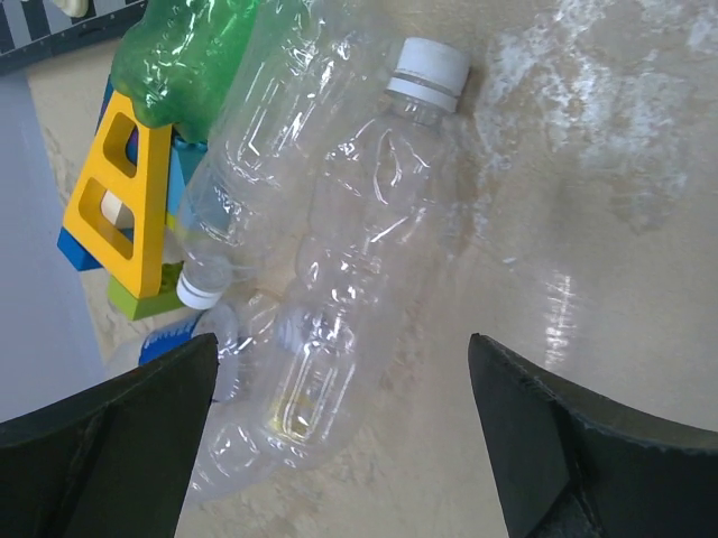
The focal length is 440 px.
As a shutter curtain closes across the frame starting from the left, which is hidden last, the green bottle near (x=175, y=62) or the white bottle cap near (x=427, y=61)?
=> the white bottle cap
Scanning the picture left to right like English text, which would you reach first, the white bottle cap near (x=427, y=61) or the green bottle near (x=175, y=62)?
=> the green bottle
With the least rotation, the arm should get the chessboard near (x=38, y=33) off the edge of the image. Should the camera yaw right or left?
=> right
